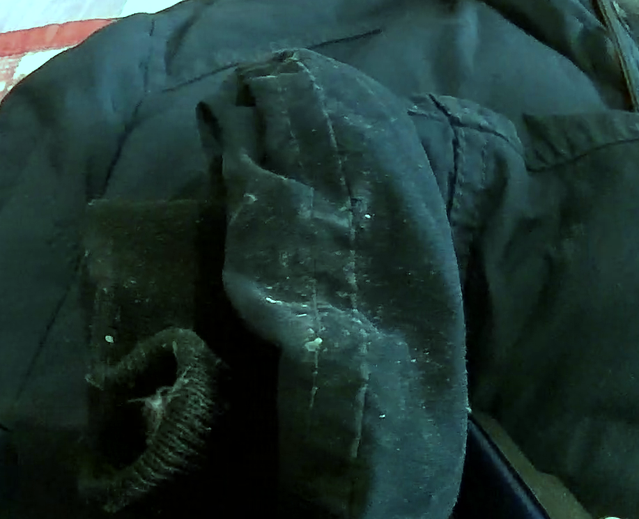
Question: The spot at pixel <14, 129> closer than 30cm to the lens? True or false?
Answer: True.

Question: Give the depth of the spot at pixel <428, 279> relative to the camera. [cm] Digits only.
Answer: 7.5

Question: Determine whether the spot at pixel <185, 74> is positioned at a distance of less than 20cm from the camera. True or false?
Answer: True.

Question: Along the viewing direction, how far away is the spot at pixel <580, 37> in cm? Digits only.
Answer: 14.8

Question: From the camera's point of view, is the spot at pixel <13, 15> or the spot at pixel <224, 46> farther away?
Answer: spot at pixel <13, 15>

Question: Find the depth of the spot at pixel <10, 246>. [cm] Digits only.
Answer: 10.4

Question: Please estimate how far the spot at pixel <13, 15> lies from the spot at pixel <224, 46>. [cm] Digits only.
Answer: 13.7

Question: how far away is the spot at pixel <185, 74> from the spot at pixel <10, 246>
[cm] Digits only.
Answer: 8.0

